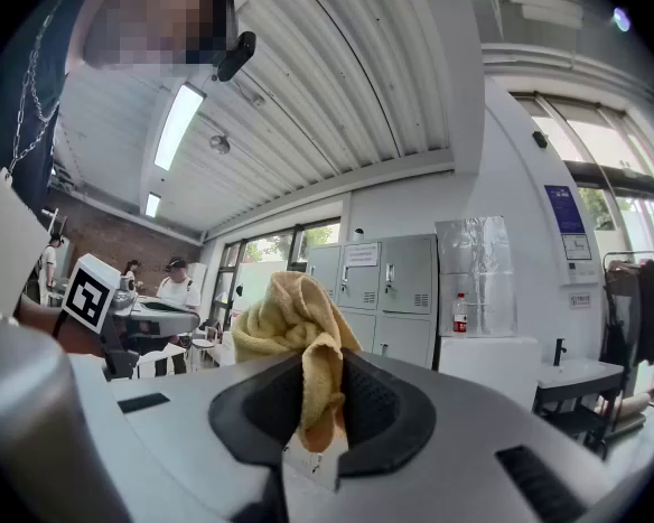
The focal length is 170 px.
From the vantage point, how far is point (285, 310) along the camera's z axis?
106mm

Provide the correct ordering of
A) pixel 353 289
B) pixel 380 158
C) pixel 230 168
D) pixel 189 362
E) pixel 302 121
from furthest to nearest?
pixel 189 362 > pixel 230 168 > pixel 380 158 > pixel 302 121 > pixel 353 289

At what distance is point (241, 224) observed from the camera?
3.164 meters

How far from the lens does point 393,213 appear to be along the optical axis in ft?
5.050

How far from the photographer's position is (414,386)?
0.184 feet

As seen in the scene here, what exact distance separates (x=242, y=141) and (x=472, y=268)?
2320mm

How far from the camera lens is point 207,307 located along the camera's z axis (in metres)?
3.612

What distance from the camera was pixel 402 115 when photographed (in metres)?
1.122

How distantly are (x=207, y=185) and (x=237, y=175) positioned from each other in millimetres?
707

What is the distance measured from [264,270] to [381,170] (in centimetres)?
245.6

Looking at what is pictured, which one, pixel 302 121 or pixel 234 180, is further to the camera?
pixel 234 180

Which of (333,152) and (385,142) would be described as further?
(333,152)

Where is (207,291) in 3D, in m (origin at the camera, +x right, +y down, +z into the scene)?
(-2.965, 0.737, 3.647)

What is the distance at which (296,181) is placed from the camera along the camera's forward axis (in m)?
2.178

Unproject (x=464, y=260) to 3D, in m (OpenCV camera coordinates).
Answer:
(0.773, -0.011, 0.801)

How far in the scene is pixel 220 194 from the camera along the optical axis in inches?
99.13

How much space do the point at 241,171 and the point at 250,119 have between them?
864mm
